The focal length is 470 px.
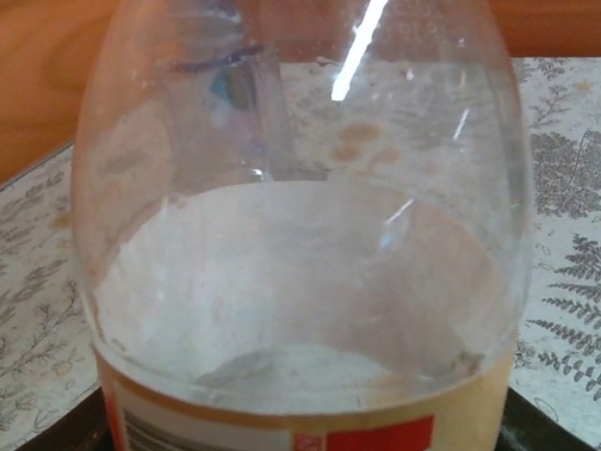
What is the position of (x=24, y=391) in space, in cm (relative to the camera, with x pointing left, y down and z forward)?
(15.4, 9.3, 25.9)

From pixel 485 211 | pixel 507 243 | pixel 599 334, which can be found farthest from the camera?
pixel 485 211

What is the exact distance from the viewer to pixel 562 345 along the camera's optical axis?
0.765 ft

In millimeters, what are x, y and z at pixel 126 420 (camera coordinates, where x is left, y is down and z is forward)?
(23, 26, 62)

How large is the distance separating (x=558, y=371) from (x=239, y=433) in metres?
0.217

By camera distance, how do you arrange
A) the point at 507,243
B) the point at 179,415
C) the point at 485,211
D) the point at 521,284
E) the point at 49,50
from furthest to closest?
1. the point at 49,50
2. the point at 485,211
3. the point at 507,243
4. the point at 521,284
5. the point at 179,415

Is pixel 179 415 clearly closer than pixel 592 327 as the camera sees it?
Yes

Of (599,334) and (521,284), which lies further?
(521,284)

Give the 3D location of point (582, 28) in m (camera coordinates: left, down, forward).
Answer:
(-0.328, -0.230, 0.531)

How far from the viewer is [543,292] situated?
26.0 cm

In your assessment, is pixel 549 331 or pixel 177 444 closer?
pixel 177 444

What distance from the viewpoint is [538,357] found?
0.230 meters

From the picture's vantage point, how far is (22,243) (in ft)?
1.251

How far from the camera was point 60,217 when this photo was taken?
0.406 meters

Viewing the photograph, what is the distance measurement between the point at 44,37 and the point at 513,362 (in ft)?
1.931

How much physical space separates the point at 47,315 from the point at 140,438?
11.34 inches

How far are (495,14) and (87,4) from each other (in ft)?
1.685

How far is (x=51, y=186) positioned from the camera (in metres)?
0.457

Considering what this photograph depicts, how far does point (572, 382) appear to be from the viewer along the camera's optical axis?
21.7 cm

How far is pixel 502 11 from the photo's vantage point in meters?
0.549

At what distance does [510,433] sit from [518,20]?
60.4 cm

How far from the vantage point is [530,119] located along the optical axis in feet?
1.364

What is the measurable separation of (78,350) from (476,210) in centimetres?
26.8
